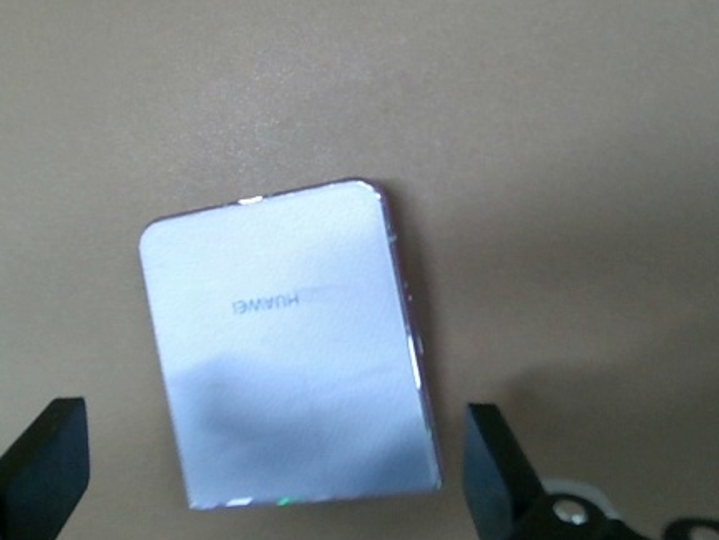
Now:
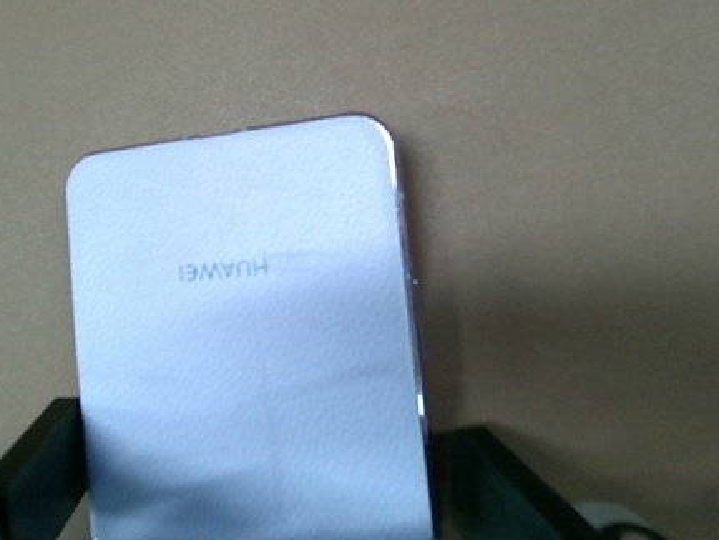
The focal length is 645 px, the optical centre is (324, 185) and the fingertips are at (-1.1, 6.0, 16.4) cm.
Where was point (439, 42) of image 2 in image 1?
[410, 105]
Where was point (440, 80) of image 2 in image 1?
[415, 134]
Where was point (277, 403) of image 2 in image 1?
[315, 397]
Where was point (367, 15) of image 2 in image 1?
[350, 85]
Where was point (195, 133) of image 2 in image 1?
[231, 197]
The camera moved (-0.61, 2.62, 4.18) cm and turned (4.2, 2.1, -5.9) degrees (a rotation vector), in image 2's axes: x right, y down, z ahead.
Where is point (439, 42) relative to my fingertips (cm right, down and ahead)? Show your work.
Match in image 1: (410, 105)
Lens distortion: small
Without the rotation = (410, 105) rotated by (-4.2, -2.1, 5.9) degrees = (391, 161)
Parallax in y = 161 - 42 = 119 px
Pixels from centre = 161 - 185 = -24 px
Depth = (focal length * move down - pixels from centre * move ahead) / parallax = (645 * 2.62 - (-24) * 4.18) / 119 = (1689.9 - (-100.32)) / 119 = 1790.22 / 119 = 15.0 cm
Right of the camera = (x - centre x) * depth / focal length = (439 - 324) * 15.0 / 645 = 2.7 cm
Down from the camera = (y - centre y) * depth / focal length = (42 - 185) * 15.0 / 645 = -3.3 cm
From the fingertips = (right, down, depth) - fingertips = (2.7, -3.3, 15.0) - (-1.1, 6.0, 16.4) = (3.8, -9.3, -1.4) cm
Would closing now pinch that exact spot? no
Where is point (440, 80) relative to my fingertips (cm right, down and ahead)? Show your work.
Match in image 1: (415, 134)
Lens distortion: small
Without the rotation = (415, 134) rotated by (-4.2, -2.1, 5.9) degrees = (393, 190)
Parallax in y = 190 - 80 = 110 px
Pixels from centre = 190 - 185 = 5 px
Depth = (focal length * move down - pixels from centre * move ahead) / parallax = (645 * 2.62 - 5 * 4.18) / 110 = (1689.9 - 20.9) / 110 = 1669 / 110 = 15.2 cm
Right of the camera = (x - centre x) * depth / focal length = (440 - 324) * 15.2 / 645 = 2.7 cm
Down from the camera = (y - centre y) * depth / focal length = (80 - 185) * 15.2 / 645 = -2.5 cm
From the fingertips = (right, down, depth) - fingertips = (2.7, -2.5, 15.2) - (-1.1, 6.0, 16.4) = (3.8, -8.5, -1.2) cm
Would closing now pinch that exact spot? no
